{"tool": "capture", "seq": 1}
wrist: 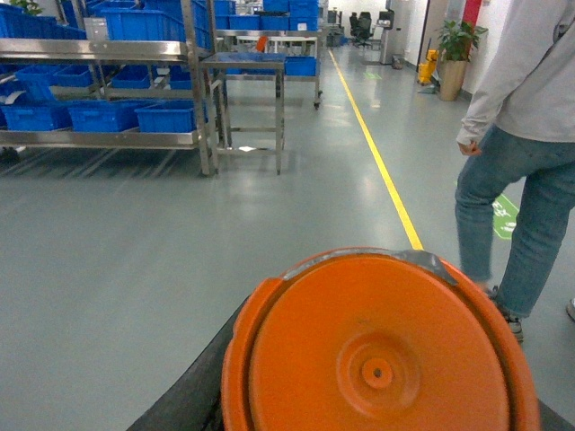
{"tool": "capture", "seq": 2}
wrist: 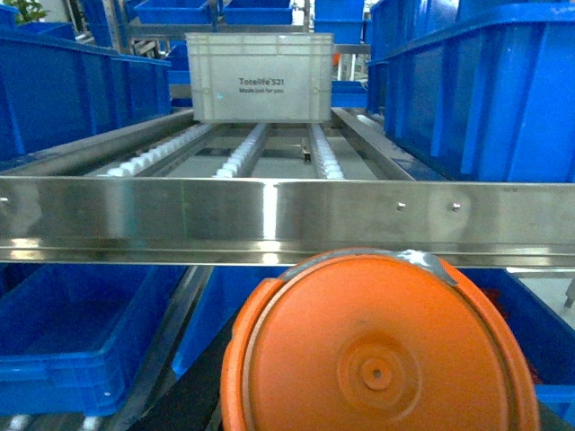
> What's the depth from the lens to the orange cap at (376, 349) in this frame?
6.5 centimeters
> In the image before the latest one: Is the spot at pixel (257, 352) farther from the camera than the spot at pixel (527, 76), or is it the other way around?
The spot at pixel (527, 76)
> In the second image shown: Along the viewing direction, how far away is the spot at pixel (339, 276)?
6.6 centimeters
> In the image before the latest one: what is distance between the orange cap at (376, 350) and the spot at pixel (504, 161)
123.5 centimeters
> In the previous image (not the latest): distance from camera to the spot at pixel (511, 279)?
133.9 centimeters
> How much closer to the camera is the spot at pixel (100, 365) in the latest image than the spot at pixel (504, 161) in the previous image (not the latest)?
44.9 centimeters
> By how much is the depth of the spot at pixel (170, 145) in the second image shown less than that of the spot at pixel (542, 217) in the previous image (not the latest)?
50.6 centimeters
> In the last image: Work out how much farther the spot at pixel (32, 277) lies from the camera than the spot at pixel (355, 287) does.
84.2 centimeters
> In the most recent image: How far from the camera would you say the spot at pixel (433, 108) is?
49.8 centimeters
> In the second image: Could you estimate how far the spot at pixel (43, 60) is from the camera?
54.0 centimeters
